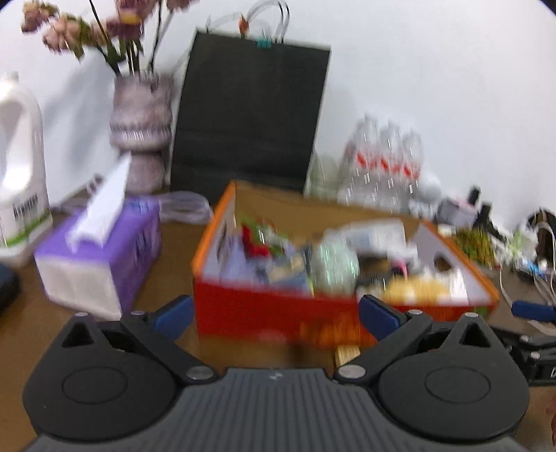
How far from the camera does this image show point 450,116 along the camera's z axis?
524 millimetres

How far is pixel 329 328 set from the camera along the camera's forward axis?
0.201 m

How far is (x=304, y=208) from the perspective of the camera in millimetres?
373

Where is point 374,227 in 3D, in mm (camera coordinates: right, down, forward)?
(122, -6, 312)

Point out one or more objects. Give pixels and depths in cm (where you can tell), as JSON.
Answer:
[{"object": "purple tissue box", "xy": [100, 257], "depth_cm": 17.1}, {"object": "white jug", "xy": [20, 166]}, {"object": "orange-rimmed cardboard box", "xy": [243, 309], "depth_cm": 18.9}]

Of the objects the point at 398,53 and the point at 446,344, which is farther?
the point at 398,53

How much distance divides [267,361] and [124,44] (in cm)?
51.8

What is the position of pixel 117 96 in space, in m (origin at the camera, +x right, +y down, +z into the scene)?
(-0.293, -0.250, 0.360)

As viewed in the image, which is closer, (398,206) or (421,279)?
(421,279)

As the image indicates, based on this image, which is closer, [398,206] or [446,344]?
[446,344]

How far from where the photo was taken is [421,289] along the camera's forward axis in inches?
9.18

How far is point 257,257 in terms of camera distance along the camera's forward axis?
301 millimetres

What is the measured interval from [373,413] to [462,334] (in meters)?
0.048

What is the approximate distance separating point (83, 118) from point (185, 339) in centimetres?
60.5

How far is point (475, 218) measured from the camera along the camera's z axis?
59.1 cm

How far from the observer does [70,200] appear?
373 mm

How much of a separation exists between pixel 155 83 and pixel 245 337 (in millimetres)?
431

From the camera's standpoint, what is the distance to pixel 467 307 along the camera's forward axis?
0.652ft
